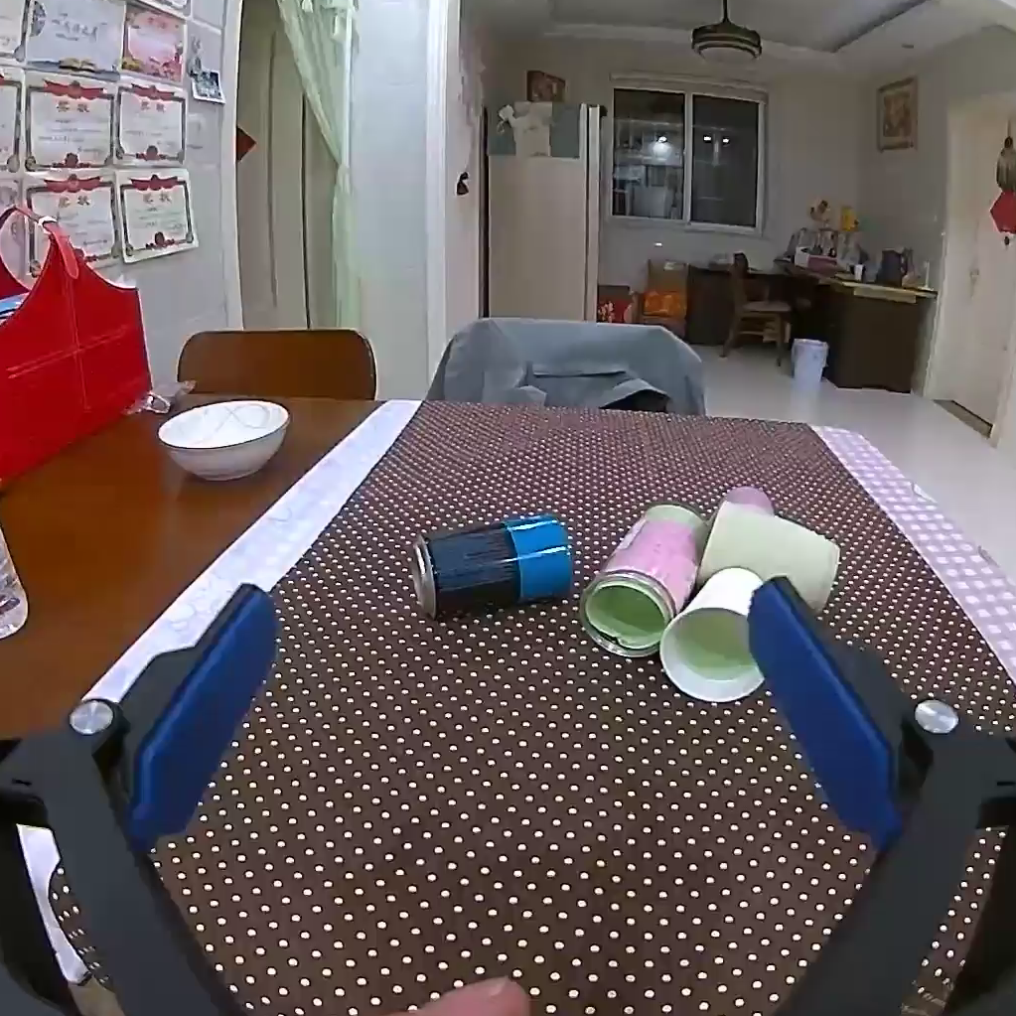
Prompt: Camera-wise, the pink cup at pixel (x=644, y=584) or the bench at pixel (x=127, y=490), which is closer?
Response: The pink cup, by the look of it.

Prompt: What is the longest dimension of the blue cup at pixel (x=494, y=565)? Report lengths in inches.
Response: Roughly 4.8 in.

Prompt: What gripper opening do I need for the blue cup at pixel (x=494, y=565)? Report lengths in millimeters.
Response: That'd be about 66 mm.

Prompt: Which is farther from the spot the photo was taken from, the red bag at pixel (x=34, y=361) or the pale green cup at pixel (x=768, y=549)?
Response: The red bag is more distant.

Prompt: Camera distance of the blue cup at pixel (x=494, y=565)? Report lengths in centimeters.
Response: That's 44.2 cm.

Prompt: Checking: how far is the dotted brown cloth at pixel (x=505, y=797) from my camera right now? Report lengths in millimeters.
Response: Depth: 295 mm.

